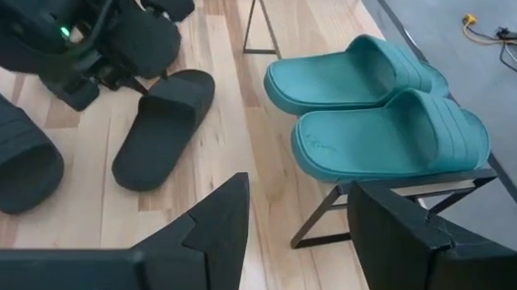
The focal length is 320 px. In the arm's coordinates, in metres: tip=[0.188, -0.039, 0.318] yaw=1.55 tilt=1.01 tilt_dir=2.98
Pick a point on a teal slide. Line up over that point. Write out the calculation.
Teal slide: pixel (351, 79)
Spot straight below the gripper: below the image
Gap right in the image ≈ 0.138 m
Gap up in the image ≈ 0.249 m
Image right, in the arm's axes = (cos(yaw), sin(yaw)) = (cos(1.55), sin(1.55)) = (0.021, 1.000)
Image up, in the arm's axes = (-sin(yaw), cos(yaw)) = (-1.000, 0.021)
Move = gap right × image right + gap up × image up = 0.138 × (0.021, 1.000) + 0.249 × (-1.000, 0.021) = (-0.246, 0.143) m
Goal = tip + move = (0.188, -0.039) + (-0.246, 0.143) = (-0.058, 0.104) m
Length of the move = √((-0.246)² + 0.143²) = 0.285 m
Lined up before the move (within 0.02 m)? 0.285 ≥ 0.02, so no
